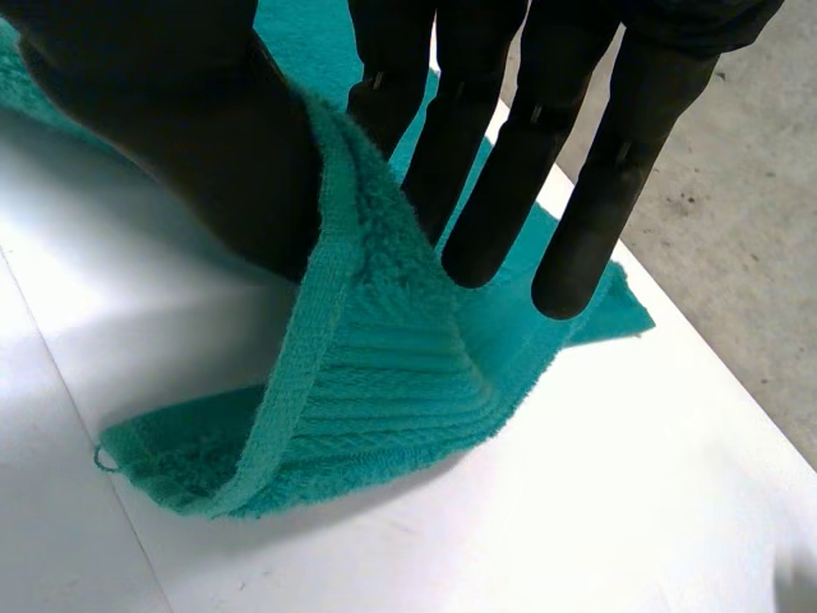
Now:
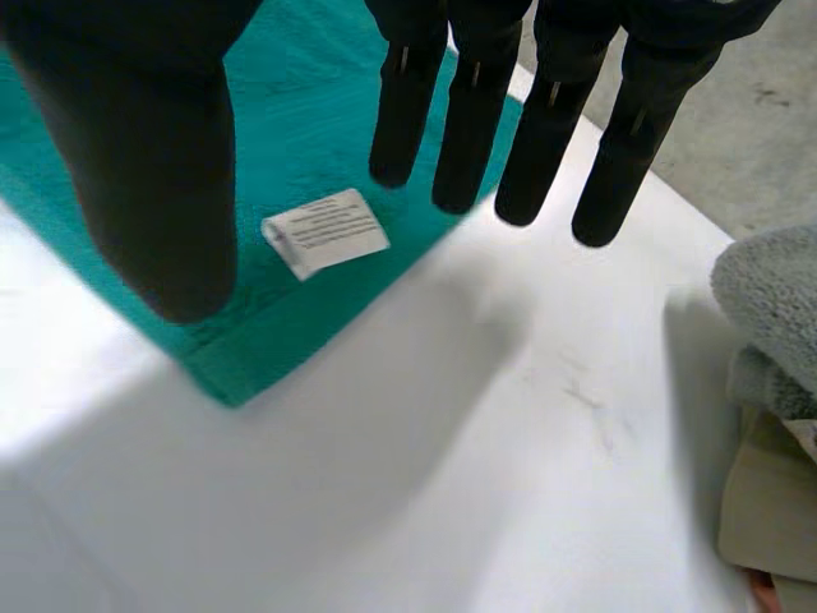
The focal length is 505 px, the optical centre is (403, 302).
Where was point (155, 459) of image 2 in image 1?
out of view
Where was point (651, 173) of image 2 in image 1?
[740, 384]
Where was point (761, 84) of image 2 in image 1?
out of view
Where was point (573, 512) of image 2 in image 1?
out of view
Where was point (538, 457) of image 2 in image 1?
out of view
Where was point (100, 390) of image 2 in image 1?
out of view
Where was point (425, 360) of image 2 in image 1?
out of view
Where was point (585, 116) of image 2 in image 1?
[682, 313]
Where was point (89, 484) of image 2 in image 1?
out of view
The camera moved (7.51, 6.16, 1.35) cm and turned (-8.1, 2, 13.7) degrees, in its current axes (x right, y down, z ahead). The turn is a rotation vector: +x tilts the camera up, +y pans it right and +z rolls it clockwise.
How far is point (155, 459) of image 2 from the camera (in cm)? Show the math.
In image 1: out of view, so can't triangulate
Estimated depth ≈ 11.5 cm
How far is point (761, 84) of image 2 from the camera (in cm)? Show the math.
In image 1: out of view, so can't triangulate
Estimated depth ≈ 43.8 cm
